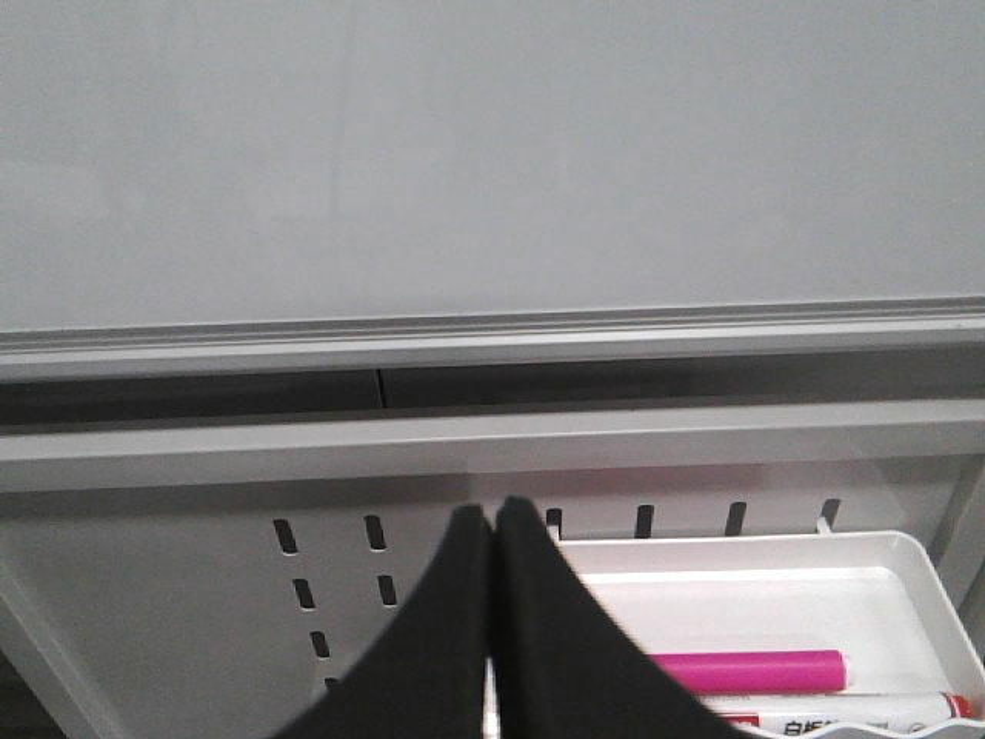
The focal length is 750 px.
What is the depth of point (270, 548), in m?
0.364
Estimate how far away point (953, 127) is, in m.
0.249
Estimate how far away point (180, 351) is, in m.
0.278
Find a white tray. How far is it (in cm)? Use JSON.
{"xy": [908, 578], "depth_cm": 33.1}
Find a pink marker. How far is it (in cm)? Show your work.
Position in the image: (747, 673)
Opposite edges: (749, 651), (750, 694)
Span in the image = √((750 - 749)² + (694 - 651)²) = 43 px
Real span ≈ 1.6 cm
Depth = focal length × real span / span in the image = 750 × 1.6 / 43 = 27.9 cm
